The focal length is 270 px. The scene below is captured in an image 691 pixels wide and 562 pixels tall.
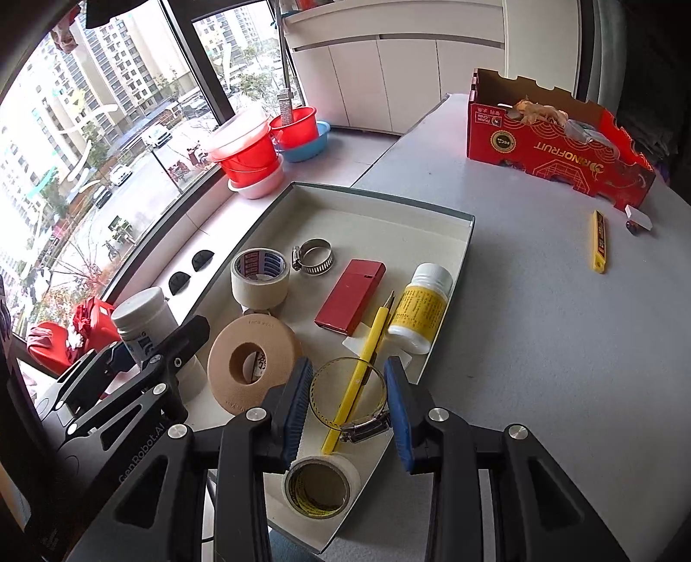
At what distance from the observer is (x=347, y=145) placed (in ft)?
4.415

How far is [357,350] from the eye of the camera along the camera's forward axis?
192 millimetres

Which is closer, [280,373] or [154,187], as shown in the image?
[280,373]

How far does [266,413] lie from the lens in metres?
0.077

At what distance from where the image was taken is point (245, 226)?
1176mm

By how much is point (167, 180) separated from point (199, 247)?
0.437 metres

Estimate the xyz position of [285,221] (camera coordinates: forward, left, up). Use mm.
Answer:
(295, 73, 86)

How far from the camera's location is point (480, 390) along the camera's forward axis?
0.565ft

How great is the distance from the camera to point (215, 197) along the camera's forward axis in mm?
1286

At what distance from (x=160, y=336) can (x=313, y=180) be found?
4.163ft

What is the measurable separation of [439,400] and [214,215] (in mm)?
1481

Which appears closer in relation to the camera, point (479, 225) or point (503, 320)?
point (503, 320)

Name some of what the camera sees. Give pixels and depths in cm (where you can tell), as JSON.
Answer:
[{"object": "table", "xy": [539, 346], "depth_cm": 17.5}, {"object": "tray", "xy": [464, 241]}, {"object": "hose clamp", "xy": [345, 392], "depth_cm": 17.9}]

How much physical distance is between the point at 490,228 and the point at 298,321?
0.212 meters

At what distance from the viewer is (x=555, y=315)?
18.3 cm

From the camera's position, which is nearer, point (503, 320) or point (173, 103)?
point (503, 320)

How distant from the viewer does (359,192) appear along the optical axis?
252 mm

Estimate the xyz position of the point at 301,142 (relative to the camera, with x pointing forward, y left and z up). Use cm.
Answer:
(125.0, 25.3, 82.7)
